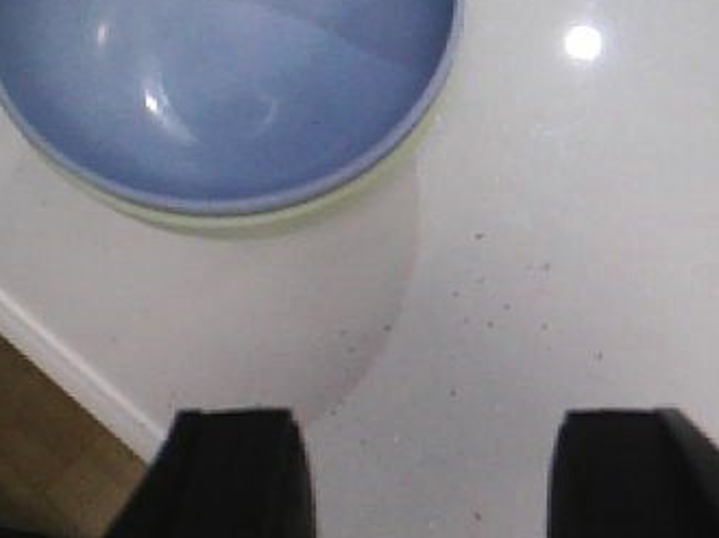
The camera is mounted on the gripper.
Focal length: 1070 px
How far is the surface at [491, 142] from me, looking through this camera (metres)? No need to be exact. approximately 0.36 m
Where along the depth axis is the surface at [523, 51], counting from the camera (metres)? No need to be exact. approximately 0.37 m
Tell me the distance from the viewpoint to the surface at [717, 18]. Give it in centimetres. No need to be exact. approximately 37 cm
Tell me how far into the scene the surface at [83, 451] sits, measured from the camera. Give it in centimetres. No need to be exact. approximately 113 cm
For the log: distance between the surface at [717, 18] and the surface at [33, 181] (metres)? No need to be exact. approximately 0.24 m
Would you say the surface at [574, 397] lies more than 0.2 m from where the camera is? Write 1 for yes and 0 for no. 1
